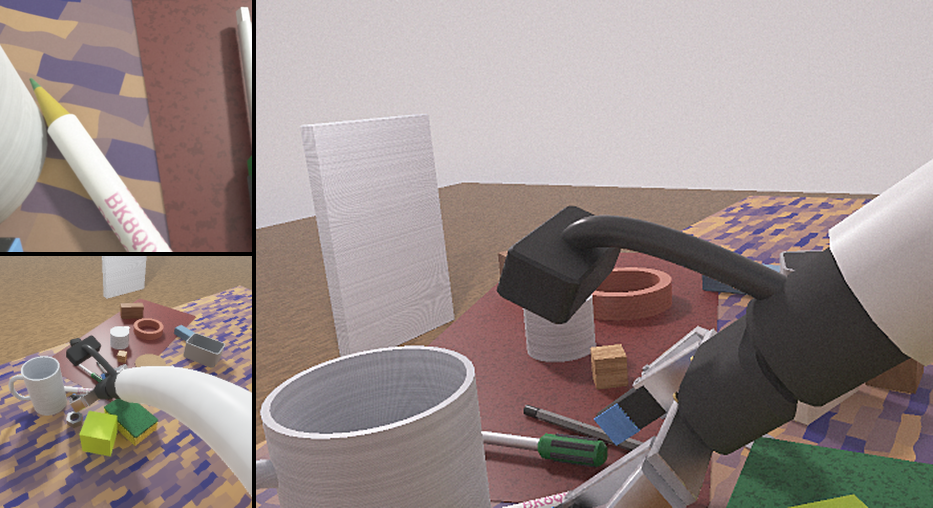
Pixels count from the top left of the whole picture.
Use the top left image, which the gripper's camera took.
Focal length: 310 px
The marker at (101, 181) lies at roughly twelve centimetres from the camera.
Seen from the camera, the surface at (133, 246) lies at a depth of eleven centimetres.
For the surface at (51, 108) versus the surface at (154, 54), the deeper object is the surface at (154, 54).
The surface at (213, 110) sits fourteen centimetres from the camera.
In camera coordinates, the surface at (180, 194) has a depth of thirteen centimetres.
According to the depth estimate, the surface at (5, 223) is thirteen centimetres from the camera.
